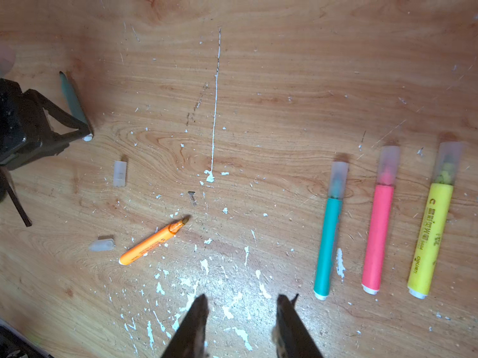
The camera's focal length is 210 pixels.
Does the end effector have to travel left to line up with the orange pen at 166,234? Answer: Yes
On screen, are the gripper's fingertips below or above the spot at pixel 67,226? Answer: Below
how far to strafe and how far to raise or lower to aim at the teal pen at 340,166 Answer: Right by 105 millimetres / up by 4 millimetres
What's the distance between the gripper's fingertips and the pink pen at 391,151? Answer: 196 millimetres
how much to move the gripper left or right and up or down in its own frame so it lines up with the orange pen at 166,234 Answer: Left by 95 millimetres / down by 92 millimetres
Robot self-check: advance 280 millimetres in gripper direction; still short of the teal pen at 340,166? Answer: No
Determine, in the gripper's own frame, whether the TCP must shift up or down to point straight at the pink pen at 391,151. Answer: Up
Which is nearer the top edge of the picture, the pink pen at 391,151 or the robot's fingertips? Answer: The pink pen at 391,151
